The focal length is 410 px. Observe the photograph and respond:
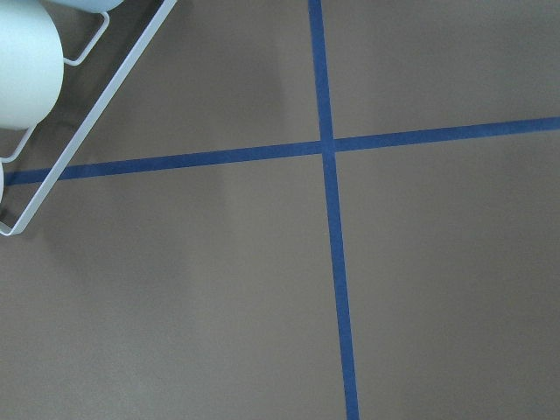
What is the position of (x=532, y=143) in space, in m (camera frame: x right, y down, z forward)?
(0.196, -0.054, 0.315)

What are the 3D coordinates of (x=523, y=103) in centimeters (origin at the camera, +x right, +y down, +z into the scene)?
(18.7, -8.4, 31.2)

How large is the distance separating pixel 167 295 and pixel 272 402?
0.122 metres

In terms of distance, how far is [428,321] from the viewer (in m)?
0.327

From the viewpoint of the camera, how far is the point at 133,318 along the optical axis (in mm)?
326

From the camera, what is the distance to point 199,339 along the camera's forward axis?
0.328m

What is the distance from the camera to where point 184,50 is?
30.9 cm

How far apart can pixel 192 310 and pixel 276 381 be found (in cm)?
9.0

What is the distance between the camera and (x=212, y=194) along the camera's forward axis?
0.318 m

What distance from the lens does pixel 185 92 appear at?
31.1cm

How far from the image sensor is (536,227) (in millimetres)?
321

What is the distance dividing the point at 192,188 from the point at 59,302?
0.142 metres

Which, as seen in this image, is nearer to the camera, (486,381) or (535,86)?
(535,86)

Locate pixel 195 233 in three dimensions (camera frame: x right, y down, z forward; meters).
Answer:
(-0.067, 0.016, 0.320)

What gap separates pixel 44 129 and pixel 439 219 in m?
0.315

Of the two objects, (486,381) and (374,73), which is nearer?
(374,73)

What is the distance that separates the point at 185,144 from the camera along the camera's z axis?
1.032ft

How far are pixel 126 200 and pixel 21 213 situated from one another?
84 mm

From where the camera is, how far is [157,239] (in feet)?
1.052

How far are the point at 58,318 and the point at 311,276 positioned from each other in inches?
8.11
